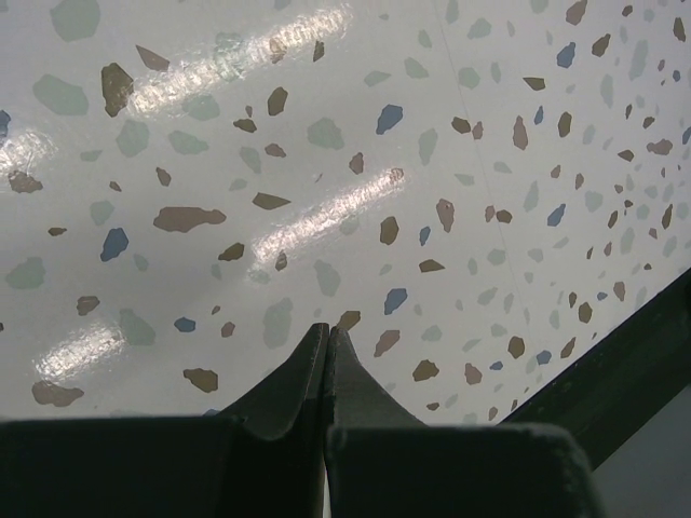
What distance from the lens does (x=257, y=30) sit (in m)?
0.189

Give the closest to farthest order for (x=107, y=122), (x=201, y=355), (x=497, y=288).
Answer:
(x=107, y=122)
(x=201, y=355)
(x=497, y=288)

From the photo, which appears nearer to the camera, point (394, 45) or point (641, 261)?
point (394, 45)

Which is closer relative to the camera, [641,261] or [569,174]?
[569,174]

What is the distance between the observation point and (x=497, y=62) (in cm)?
24.5

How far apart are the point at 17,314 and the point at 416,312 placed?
0.652 feet

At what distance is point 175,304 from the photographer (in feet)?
0.656

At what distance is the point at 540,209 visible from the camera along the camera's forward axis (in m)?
0.284

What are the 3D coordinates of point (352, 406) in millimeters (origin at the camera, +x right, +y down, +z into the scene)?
(0, 27, 78)

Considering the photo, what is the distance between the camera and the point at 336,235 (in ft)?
0.743

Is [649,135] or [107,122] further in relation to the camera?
[649,135]

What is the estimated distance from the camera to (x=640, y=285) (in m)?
0.348

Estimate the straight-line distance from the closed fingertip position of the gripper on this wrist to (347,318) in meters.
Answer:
0.092

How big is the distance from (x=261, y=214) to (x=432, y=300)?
0.119 meters

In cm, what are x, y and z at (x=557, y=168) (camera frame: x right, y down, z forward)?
(13.8, -6.3, 28.2)

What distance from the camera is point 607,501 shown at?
38.8 cm

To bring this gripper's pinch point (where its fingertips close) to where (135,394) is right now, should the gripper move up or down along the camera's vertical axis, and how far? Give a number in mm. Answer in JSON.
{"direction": "down", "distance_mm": 39}

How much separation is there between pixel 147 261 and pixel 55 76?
0.081 m

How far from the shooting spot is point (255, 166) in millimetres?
202

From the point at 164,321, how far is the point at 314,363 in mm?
125

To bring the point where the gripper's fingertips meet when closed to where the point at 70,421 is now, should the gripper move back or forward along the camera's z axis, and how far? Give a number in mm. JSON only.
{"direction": "back", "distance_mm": 115}

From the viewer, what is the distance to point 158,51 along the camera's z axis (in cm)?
17.5

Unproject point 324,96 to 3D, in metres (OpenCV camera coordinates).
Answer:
(-0.014, -0.082, 0.208)

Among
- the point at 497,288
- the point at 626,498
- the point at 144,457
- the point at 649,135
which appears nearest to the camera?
the point at 144,457

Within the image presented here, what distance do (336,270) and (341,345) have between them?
0.115m

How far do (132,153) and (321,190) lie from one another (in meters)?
0.088

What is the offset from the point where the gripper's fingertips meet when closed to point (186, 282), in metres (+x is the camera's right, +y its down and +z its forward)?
(-0.071, -0.015, 0.052)
